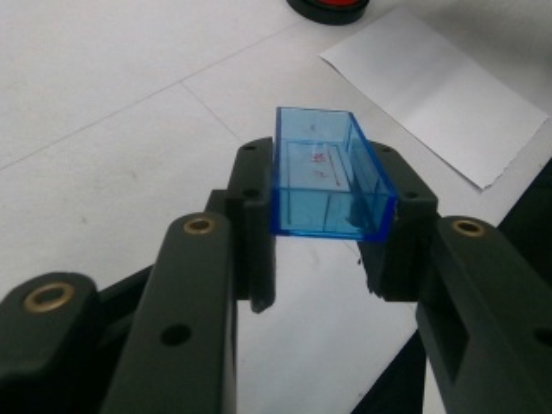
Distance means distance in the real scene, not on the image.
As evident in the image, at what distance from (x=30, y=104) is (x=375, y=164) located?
205 mm

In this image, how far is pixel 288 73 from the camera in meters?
0.256

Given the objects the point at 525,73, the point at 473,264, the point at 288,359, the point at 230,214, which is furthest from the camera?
the point at 525,73

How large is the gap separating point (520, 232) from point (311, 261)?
145 mm

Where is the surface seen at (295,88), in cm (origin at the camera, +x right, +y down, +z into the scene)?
(1.4, -7.9, 25.0)

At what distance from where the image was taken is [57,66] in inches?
9.04

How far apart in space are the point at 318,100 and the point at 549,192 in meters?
0.174

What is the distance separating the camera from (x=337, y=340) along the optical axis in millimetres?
175

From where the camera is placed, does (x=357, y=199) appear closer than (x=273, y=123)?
Yes

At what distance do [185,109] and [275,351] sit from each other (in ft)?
0.485

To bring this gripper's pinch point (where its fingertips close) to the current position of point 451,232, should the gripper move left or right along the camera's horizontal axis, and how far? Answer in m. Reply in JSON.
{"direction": "right", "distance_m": 0.029}

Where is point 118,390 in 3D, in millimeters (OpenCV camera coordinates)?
(-20, 23, 47)

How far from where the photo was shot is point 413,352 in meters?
0.178

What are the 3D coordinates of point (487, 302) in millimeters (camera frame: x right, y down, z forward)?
(34, 15, 59)

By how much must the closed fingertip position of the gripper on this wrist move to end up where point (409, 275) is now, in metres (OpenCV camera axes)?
(0.025, 0.022, -0.015)

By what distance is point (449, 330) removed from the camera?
7.9 cm

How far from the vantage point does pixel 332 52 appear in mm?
273

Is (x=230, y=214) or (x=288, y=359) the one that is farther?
(x=288, y=359)

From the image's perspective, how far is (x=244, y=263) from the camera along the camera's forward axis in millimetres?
91

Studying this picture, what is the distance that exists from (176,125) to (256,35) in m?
0.100

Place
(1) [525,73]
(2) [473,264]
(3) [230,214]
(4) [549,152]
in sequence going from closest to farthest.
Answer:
(2) [473,264]
(3) [230,214]
(4) [549,152]
(1) [525,73]

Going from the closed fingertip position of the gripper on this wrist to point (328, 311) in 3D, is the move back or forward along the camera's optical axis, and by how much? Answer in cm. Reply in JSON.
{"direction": "forward", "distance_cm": 7.4}

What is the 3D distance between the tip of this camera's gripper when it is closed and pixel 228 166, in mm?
113

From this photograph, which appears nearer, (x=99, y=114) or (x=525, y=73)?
(x=99, y=114)

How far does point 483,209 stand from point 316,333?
0.436 feet

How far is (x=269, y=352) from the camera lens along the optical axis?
168 millimetres

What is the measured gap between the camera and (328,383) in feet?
0.544
